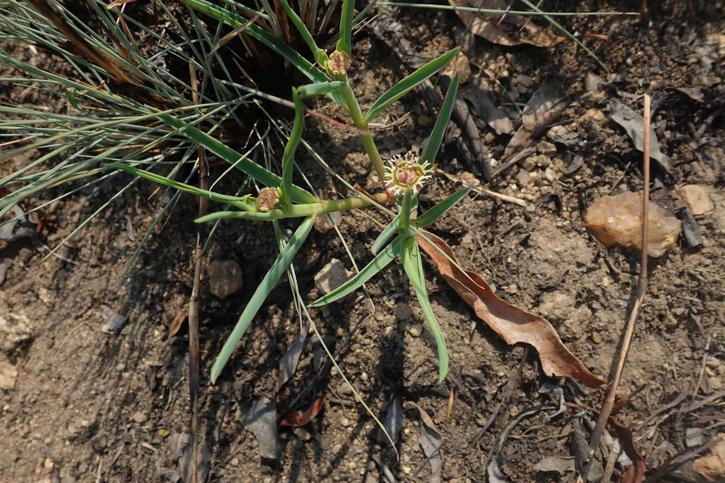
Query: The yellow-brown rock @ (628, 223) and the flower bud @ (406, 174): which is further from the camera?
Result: Comparing how far the yellow-brown rock @ (628, 223) and the flower bud @ (406, 174) are from the camera, the farther is the yellow-brown rock.
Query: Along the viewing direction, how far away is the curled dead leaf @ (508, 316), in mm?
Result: The range from the camera to the curled dead leaf @ (508, 316) is 178 mm.
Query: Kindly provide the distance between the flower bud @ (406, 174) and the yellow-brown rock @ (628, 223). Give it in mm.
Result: From the flower bud @ (406, 174) to the yellow-brown rock @ (628, 223) it is 80 mm.
